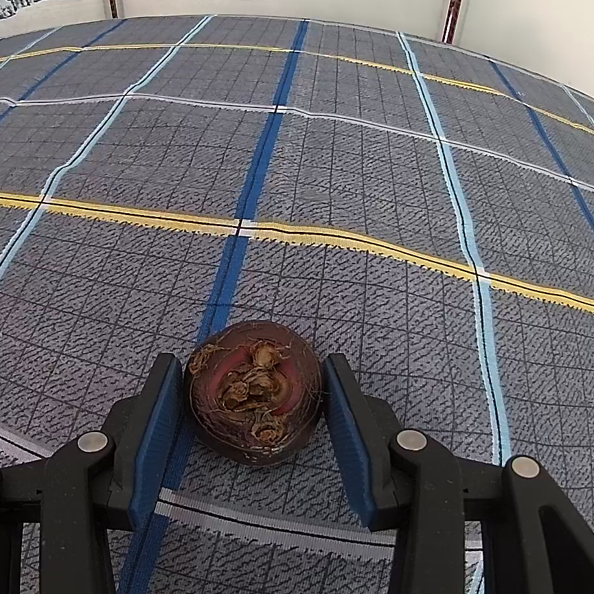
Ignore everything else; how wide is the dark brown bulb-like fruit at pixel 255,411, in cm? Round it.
4
